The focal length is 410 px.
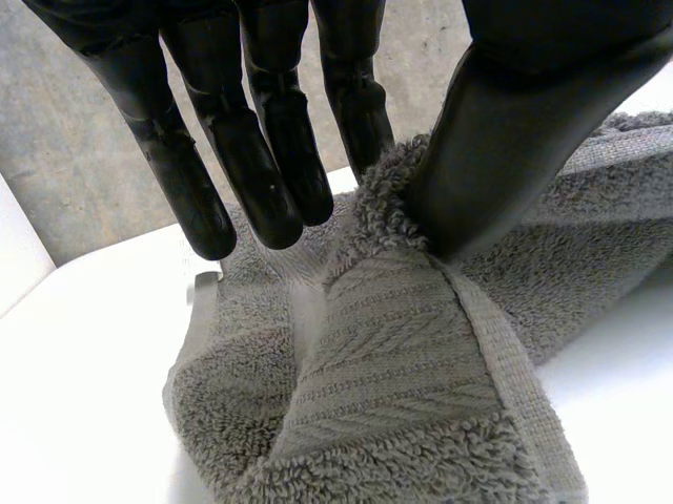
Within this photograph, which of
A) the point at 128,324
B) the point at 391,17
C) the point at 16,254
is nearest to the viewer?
the point at 128,324

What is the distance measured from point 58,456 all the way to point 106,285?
26.8 centimetres

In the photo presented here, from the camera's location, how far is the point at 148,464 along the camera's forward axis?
0.243m

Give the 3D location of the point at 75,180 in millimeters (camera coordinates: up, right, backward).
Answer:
(112, -388, -606)

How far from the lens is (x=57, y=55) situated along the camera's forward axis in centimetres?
55.5

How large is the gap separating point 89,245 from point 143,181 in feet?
0.431

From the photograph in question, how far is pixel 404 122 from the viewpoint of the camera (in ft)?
2.318

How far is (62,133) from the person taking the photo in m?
0.584

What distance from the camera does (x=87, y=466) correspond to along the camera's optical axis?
250 mm

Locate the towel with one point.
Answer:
[389,358]

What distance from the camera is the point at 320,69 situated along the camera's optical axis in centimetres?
64.3

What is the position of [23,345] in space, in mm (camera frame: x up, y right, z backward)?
(-86, -299, -390)

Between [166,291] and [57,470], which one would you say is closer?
[57,470]

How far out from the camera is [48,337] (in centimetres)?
39.6

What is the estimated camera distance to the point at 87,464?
0.822ft

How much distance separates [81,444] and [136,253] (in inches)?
13.80

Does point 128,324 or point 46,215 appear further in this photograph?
point 46,215

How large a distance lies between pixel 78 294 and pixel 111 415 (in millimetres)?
255
